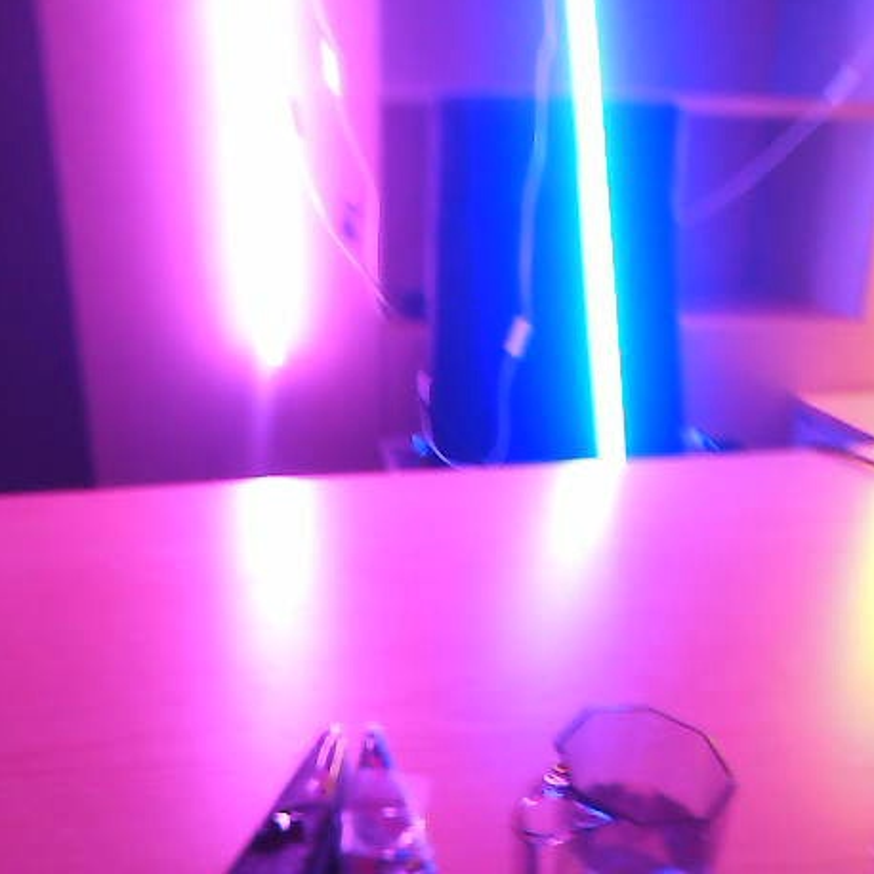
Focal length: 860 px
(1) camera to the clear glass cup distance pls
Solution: ~42.9 centimetres.
